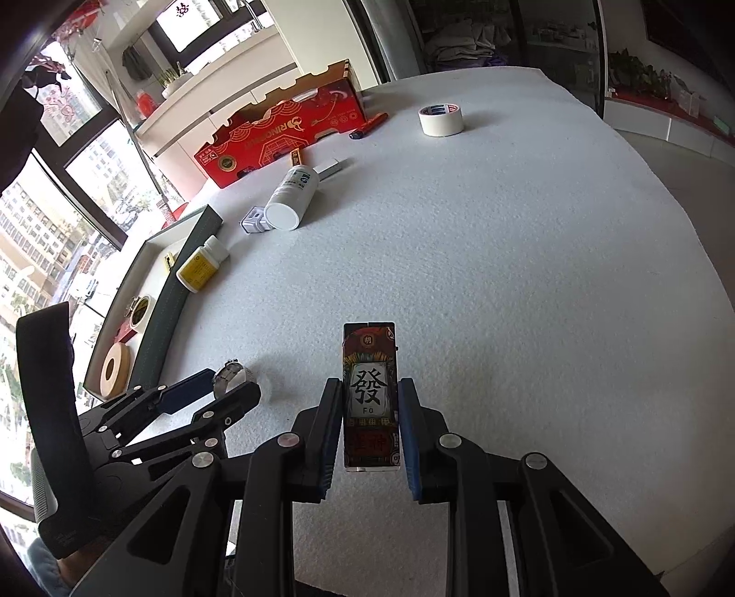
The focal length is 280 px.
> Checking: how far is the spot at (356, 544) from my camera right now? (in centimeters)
about 11.8 centimeters
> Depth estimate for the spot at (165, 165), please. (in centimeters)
about 122.4 centimeters
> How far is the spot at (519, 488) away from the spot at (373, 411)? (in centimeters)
about 6.8 centimeters
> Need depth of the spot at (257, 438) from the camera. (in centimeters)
about 17.2 centimeters
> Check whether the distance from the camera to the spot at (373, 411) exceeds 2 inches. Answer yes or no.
yes
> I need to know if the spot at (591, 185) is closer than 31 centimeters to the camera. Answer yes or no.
yes
